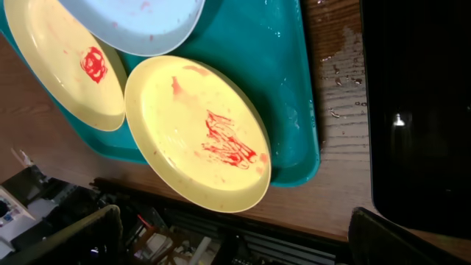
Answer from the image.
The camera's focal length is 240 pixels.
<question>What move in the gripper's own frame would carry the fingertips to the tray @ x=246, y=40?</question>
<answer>0.009 m right, 0.059 m up and 0.125 m forward in the gripper frame.</answer>
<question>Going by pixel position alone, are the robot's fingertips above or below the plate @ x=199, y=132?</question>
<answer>In the picture, the robot's fingertips are below the plate @ x=199, y=132.</answer>
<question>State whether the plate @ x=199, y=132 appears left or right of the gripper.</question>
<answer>Confirmed: left.</answer>
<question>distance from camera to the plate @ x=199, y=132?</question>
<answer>Roughly 0.264 m.</answer>
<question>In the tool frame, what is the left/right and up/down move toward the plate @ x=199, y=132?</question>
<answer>The in-plane displacement from the gripper axis to the plate @ x=199, y=132 amounts to 0.039 m left and 0.039 m down.</answer>
